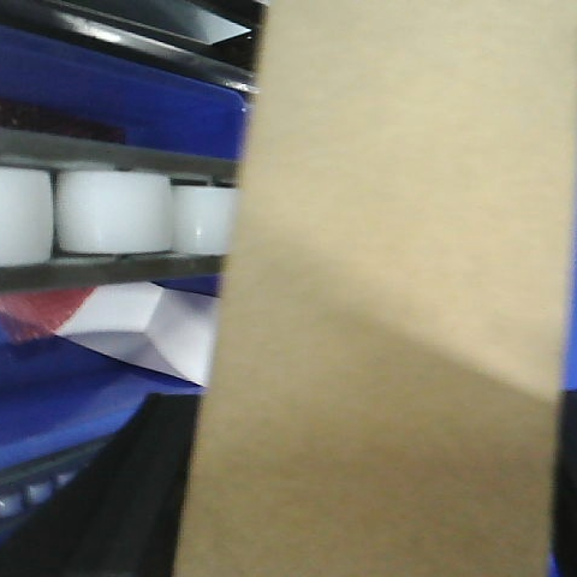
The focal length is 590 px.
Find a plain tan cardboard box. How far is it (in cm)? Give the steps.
Position in the image: (375, 438)
Opposite edges: (228, 275), (567, 303)
Span in pixels = sqrt((567 - 228)**2 + (303 - 275)**2) = 340 px
Actual span ~ 4.8 cm
Depth = focal length * actual span / span in pixels = 590 * 4.8 / 340 = 8.3 cm
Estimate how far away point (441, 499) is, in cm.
7.9
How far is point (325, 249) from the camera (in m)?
0.086
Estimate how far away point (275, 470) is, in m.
0.082
